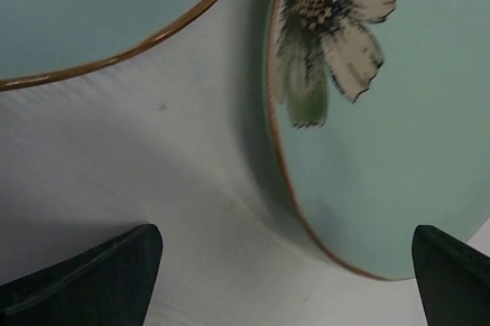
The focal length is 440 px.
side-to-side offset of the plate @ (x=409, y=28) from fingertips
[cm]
Right 5.6 centimeters
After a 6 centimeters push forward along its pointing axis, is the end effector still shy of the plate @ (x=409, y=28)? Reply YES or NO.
YES
